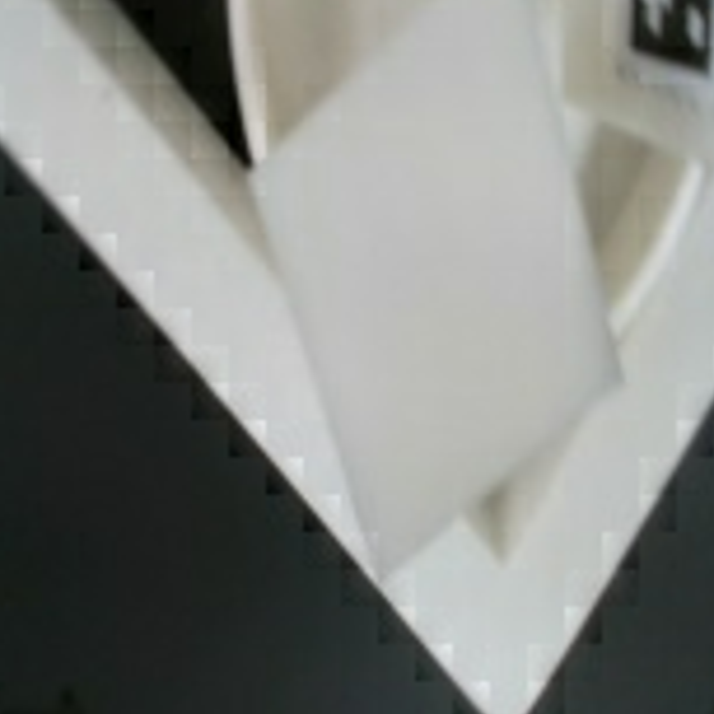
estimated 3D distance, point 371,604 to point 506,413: 12.0cm
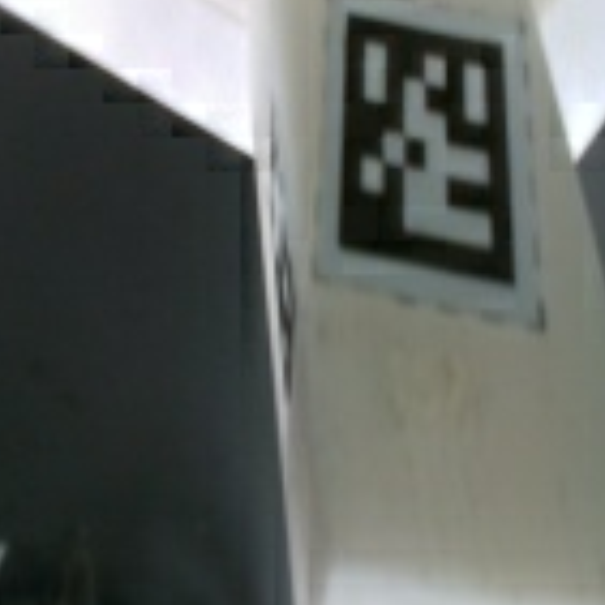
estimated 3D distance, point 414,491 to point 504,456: 1.0cm
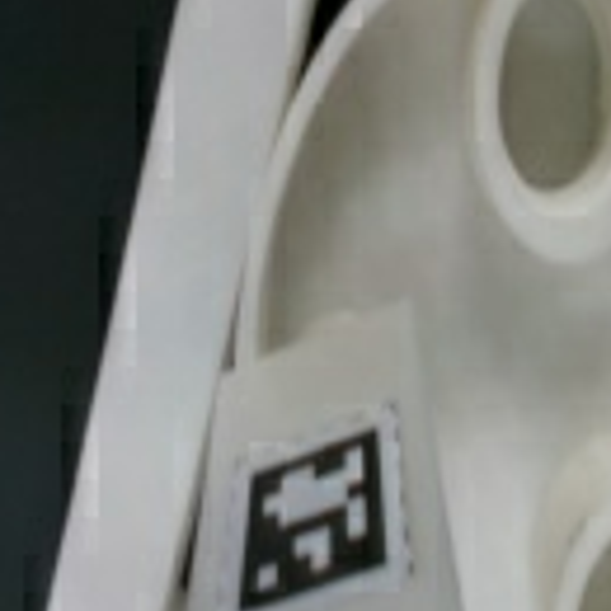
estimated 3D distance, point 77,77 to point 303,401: 7.3cm
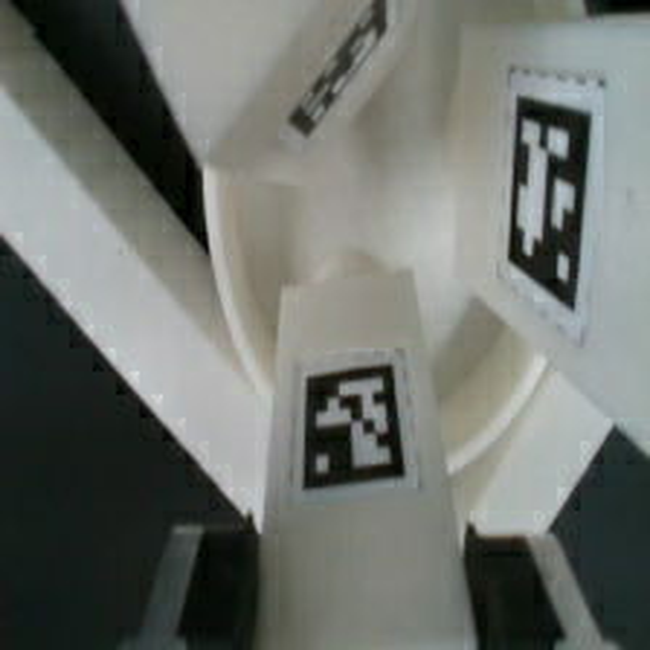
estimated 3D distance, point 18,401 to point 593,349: 18.2cm
